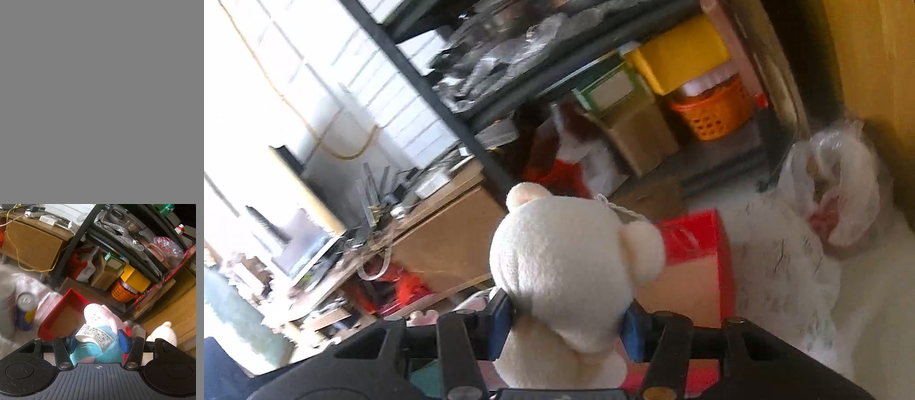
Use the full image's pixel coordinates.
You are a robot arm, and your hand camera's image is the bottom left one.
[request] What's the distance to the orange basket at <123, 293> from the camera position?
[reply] 82.3 cm
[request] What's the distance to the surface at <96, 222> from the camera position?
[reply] 41.9 cm
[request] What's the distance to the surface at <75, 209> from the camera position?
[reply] 60.2 cm
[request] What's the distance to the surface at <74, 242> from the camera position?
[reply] 49.5 cm
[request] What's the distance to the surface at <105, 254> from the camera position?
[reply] 71.1 cm
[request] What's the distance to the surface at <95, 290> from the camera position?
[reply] 78.9 cm
